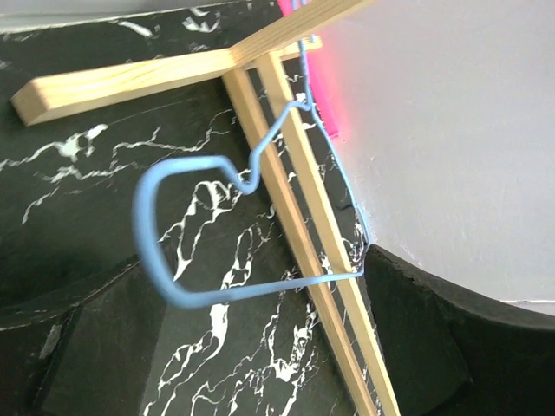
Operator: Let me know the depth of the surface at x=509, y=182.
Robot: About 13.4 inches.
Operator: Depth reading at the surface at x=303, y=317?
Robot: Maybe 11.3 inches.
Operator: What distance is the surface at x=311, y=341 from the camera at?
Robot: The camera is 11.5 inches from the surface at x=311, y=341.
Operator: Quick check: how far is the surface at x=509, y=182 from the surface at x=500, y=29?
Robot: Just about 5.7 inches.
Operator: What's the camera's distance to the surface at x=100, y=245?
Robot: Estimated at 6.3 inches.
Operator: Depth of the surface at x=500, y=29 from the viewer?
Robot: Depth: 11.3 inches.
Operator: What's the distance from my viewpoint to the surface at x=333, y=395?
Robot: It's 12.2 inches away.
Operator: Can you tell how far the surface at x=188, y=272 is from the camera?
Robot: Its depth is about 7.8 inches.
